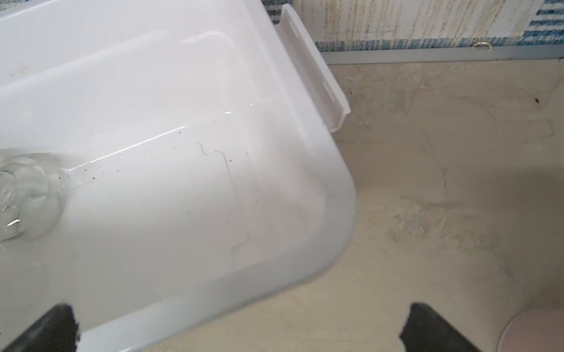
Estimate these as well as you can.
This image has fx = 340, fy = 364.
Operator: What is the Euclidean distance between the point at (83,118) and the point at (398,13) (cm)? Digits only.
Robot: 35.5
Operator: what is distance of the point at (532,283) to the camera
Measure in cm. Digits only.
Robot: 30.4
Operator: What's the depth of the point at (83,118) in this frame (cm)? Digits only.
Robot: 30.6
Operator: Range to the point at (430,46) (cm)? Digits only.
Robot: 42.7
